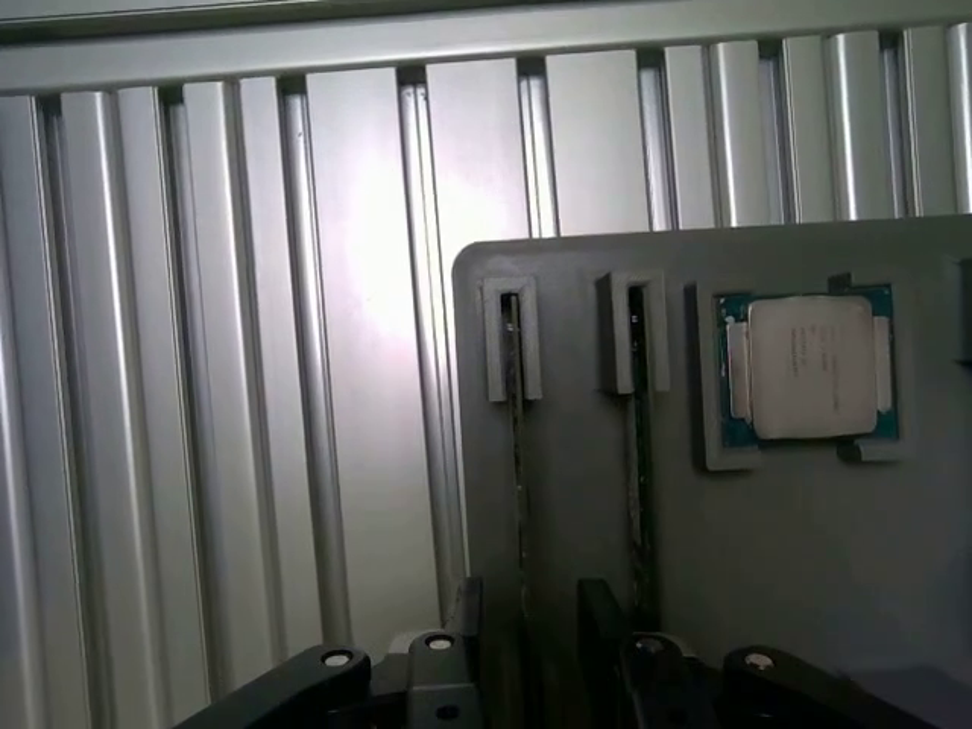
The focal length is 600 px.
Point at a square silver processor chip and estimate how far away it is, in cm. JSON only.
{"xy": [811, 342], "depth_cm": 17.6}
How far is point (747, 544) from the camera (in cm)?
19.0
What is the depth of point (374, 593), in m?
0.200
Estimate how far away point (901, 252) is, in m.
0.190
